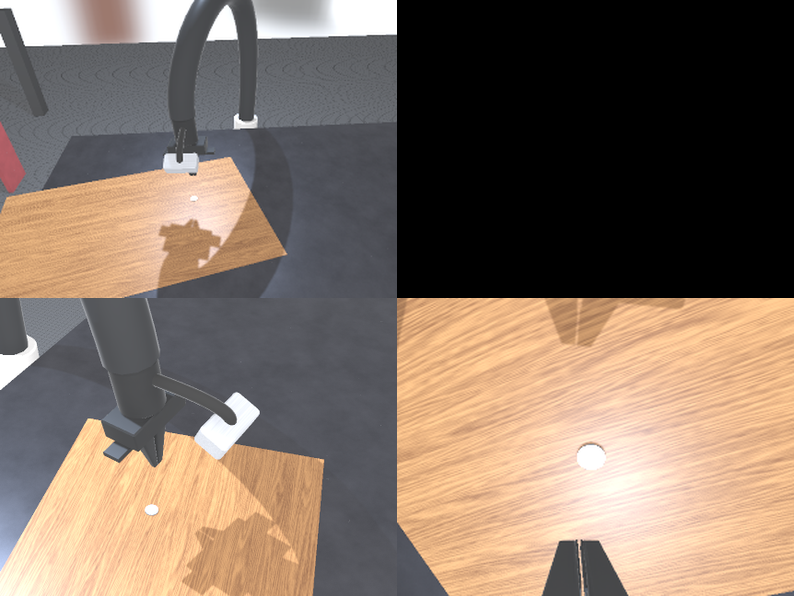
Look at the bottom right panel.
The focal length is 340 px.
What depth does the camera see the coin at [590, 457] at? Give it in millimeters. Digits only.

223

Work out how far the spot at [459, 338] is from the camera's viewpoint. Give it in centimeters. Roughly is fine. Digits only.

19

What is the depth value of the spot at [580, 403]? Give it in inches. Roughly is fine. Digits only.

8

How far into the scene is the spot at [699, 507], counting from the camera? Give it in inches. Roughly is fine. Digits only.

9

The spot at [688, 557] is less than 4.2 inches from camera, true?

No.

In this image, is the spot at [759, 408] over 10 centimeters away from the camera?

Yes.

